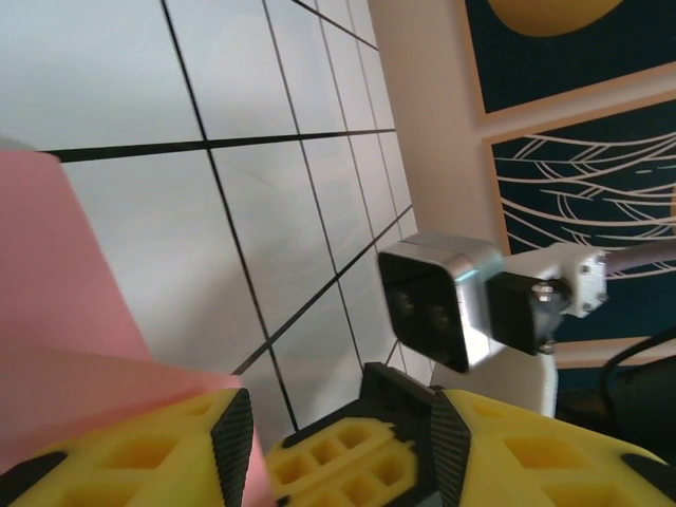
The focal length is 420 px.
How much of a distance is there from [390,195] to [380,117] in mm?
94

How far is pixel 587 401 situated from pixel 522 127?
1.432ft

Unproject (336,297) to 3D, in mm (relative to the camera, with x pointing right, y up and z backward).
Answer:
(0, -29, -294)

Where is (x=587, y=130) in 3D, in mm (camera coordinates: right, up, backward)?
(320, 160, -527)

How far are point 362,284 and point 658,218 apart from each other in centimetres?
43.6

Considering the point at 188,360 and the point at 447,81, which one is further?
the point at 447,81

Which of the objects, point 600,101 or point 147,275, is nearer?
point 147,275

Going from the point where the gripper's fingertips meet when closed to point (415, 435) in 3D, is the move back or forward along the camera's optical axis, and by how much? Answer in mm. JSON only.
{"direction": "forward", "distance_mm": 45}

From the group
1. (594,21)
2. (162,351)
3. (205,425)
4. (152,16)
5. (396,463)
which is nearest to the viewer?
(205,425)

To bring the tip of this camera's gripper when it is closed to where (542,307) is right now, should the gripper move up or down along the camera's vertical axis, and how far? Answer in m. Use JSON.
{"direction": "up", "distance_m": 0.018}

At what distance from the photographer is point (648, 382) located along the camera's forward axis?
17.2 cm

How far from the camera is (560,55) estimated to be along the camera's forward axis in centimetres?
51.4

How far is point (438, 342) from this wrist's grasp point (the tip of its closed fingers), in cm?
6.5

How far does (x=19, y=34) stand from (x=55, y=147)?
0.033 m

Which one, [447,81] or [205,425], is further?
[447,81]

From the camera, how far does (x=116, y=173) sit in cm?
14.4

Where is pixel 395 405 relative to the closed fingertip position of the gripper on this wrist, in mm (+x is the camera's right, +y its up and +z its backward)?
(23, -26, -74)

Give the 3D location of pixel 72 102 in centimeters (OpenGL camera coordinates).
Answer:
(-8.4, 4.9, -13.2)

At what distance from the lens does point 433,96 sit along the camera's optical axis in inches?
22.30

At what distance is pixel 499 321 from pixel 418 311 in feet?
0.093

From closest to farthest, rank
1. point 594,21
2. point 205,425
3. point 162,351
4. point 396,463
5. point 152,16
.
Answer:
point 205,425
point 396,463
point 162,351
point 152,16
point 594,21

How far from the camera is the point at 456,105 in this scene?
56.1 centimetres

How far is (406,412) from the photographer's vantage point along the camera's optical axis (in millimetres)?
159

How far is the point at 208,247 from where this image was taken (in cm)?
18.1

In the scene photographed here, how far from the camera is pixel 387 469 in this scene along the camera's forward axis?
0.427 ft

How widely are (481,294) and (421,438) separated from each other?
0.169ft

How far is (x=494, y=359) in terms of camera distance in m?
0.151
